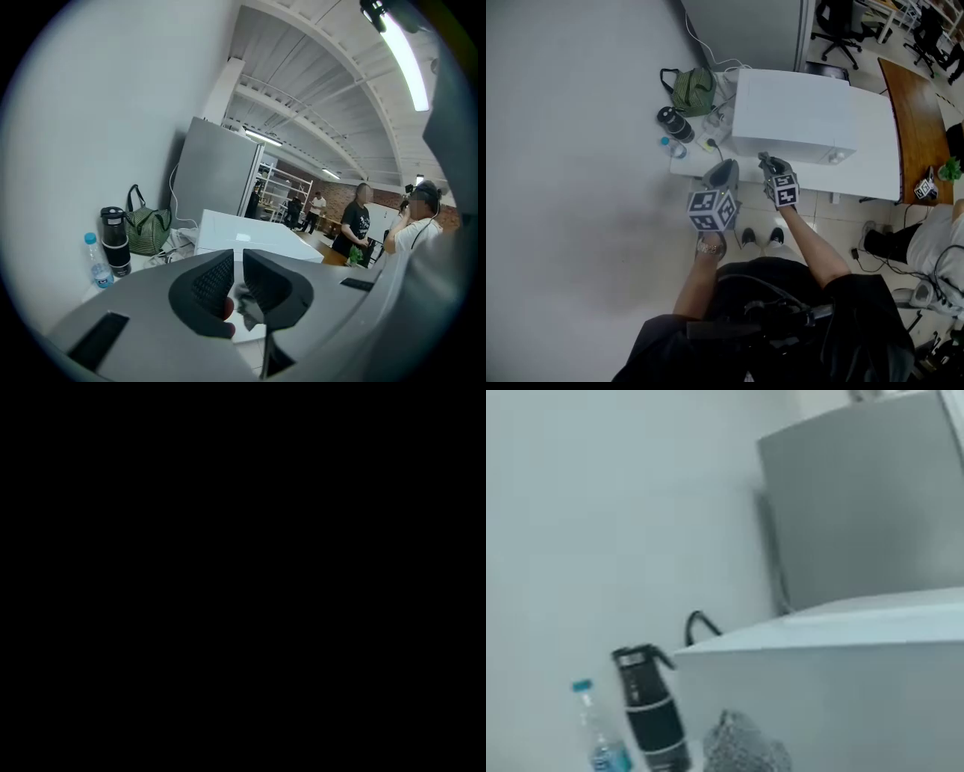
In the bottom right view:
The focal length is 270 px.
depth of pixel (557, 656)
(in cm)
~42.1 cm.

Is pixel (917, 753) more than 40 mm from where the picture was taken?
Yes.

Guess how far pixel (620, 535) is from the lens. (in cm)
~57.5 cm.

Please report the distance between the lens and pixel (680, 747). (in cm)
~40.4 cm.

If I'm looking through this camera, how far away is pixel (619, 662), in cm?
~42.8 cm.

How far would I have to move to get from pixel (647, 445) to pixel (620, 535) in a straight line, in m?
~0.270 m.

